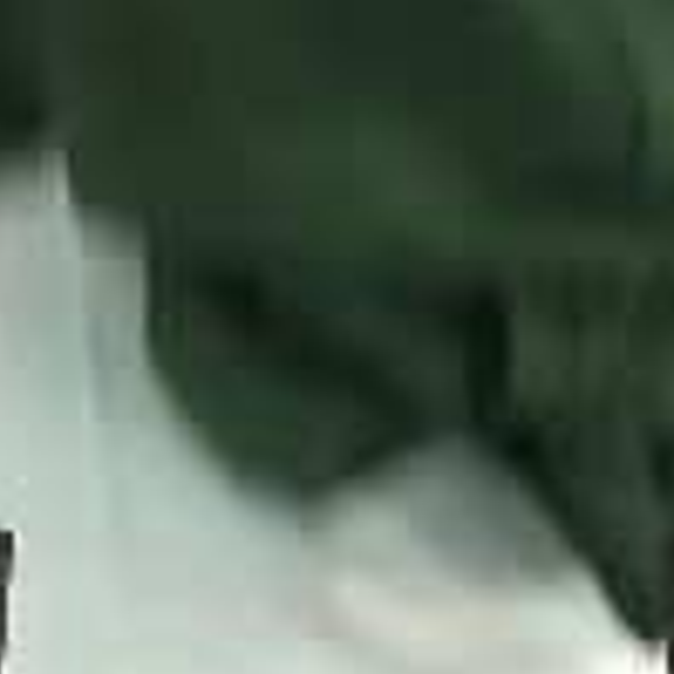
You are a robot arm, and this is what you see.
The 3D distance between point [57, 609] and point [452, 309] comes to 0.107 meters.
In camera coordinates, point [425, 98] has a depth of 0.328 meters.
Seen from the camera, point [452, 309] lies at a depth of 0.361 meters.
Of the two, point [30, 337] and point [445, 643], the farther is point [445, 643].
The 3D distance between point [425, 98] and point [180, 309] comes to 0.074 meters.
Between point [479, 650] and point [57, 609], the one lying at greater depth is point [479, 650].
